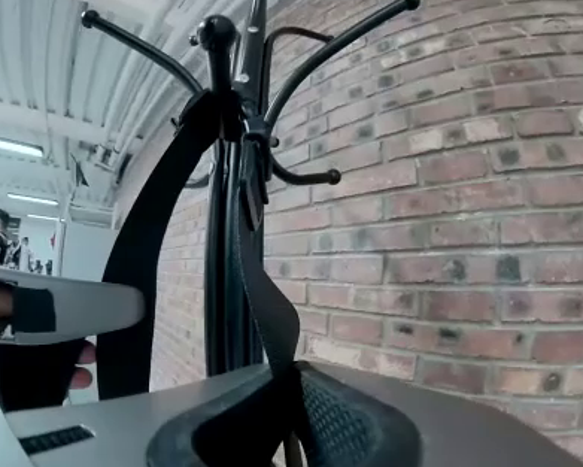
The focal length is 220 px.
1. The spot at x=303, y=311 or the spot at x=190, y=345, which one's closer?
the spot at x=303, y=311
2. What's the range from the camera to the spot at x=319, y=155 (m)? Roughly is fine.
0.52 meters
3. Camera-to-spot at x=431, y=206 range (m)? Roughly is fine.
0.35 meters
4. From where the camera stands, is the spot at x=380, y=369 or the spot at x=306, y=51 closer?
the spot at x=380, y=369
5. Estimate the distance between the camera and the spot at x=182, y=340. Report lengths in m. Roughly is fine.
0.87 meters
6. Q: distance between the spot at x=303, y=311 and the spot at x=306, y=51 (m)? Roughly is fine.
0.78 meters
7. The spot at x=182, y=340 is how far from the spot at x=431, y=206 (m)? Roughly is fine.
1.03 meters
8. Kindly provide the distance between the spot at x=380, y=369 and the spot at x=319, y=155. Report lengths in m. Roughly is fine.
0.47 meters
